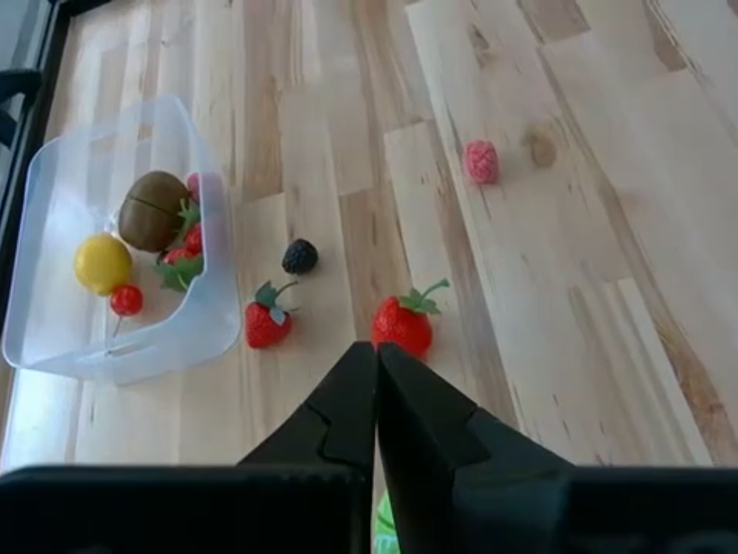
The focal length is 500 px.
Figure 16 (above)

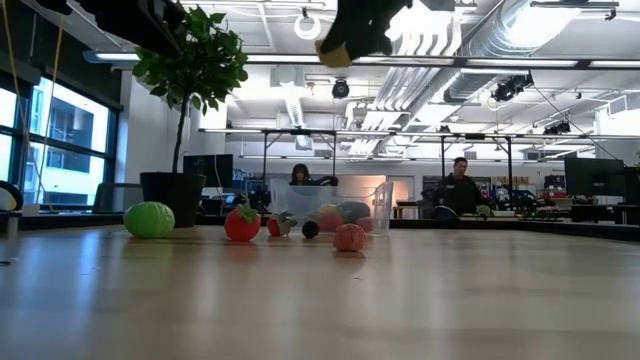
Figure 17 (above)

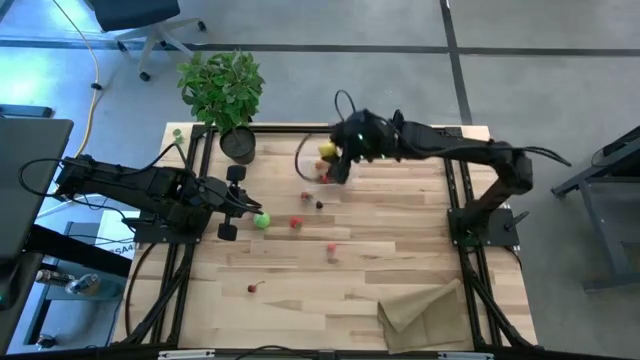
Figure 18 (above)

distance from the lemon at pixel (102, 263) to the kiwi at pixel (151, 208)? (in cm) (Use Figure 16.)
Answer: 6
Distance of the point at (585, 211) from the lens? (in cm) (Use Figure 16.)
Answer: 34
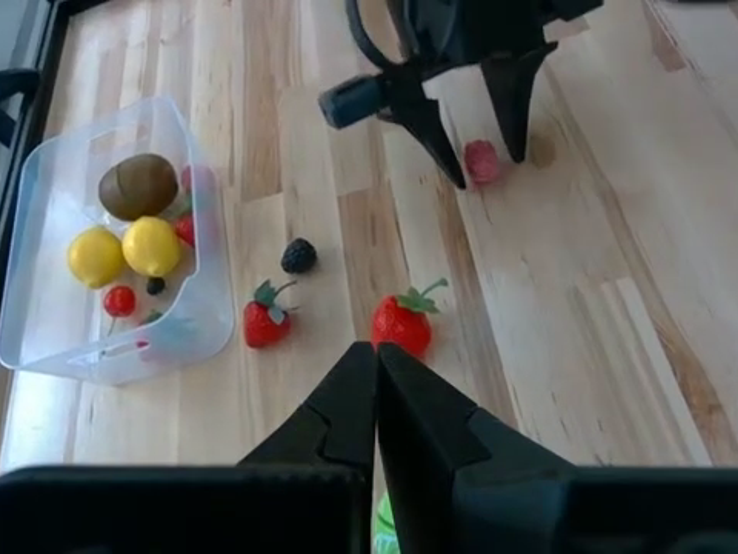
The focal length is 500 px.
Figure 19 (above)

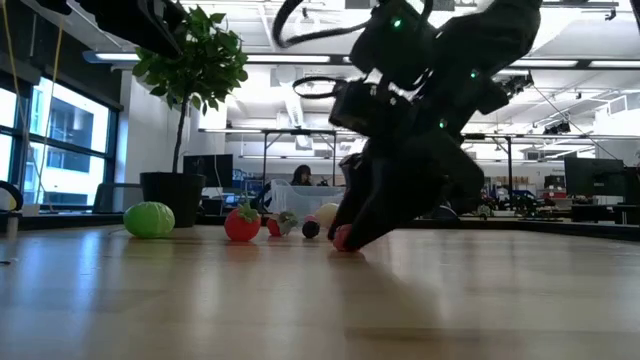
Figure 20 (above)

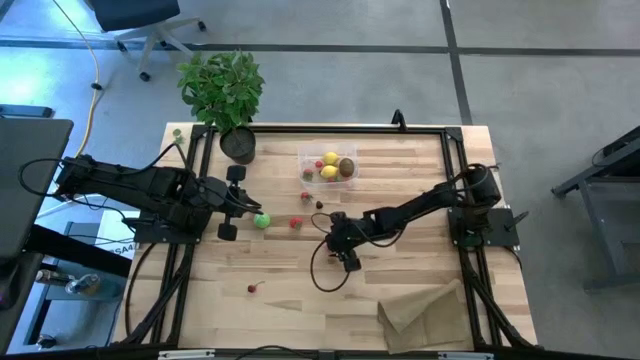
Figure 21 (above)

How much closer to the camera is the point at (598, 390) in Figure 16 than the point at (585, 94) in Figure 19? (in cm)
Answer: 9
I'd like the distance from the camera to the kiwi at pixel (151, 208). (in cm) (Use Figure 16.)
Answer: 38
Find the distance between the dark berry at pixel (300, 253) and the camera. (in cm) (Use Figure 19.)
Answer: 35
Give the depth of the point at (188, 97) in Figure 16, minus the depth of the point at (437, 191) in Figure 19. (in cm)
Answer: 12
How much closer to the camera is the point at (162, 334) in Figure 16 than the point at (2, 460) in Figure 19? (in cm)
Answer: 5
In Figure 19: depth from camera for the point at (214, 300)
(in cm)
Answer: 33
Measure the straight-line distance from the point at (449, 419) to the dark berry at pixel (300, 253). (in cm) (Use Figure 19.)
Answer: 29
